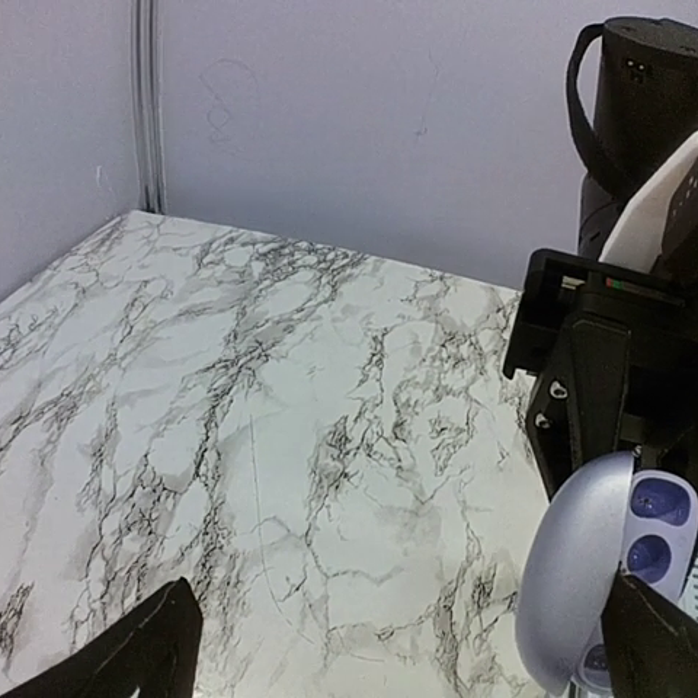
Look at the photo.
What's the distance from the claw tips to the marble at pixel <272, 420>, in centimeters? Say it as you would aloud.

thirty-five centimetres

